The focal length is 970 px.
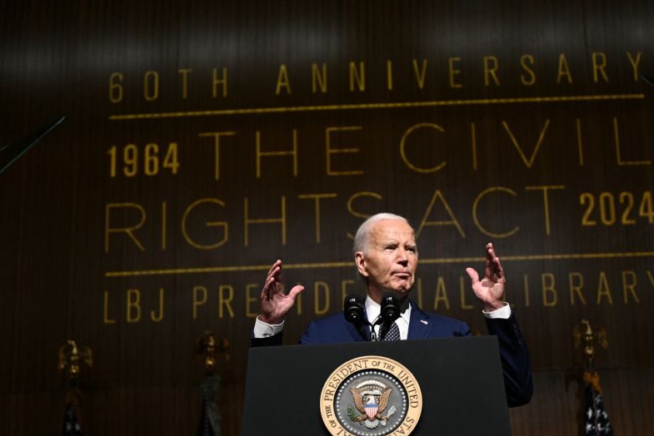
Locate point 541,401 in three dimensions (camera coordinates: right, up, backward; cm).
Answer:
(133, -114, -595)

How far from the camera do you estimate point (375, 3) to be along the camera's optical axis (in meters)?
6.79

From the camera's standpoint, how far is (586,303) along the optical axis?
612 cm

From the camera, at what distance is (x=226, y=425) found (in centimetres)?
609

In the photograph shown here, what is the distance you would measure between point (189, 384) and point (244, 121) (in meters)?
1.80

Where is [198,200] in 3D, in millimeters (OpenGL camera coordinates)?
(-857, 114, -6510)

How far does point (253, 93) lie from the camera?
6.68m

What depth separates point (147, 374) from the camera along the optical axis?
6.22 m

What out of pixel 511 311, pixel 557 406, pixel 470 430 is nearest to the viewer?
pixel 470 430

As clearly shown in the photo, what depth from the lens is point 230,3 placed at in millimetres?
6888

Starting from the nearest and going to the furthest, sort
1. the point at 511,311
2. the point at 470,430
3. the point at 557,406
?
the point at 470,430
the point at 511,311
the point at 557,406

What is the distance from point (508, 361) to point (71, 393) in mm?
3779

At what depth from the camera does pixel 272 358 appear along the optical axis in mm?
2423

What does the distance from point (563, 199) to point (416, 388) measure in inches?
167

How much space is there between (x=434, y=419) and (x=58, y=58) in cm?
531

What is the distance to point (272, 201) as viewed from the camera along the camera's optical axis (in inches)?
255

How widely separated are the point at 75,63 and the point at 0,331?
1.93m

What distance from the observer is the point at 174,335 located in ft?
20.6

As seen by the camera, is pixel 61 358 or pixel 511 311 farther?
pixel 61 358

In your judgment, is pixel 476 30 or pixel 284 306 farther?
pixel 476 30

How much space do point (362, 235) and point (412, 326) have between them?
502 mm

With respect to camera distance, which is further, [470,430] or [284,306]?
[284,306]

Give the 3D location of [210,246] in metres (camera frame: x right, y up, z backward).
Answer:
(-0.77, -0.19, -6.41)
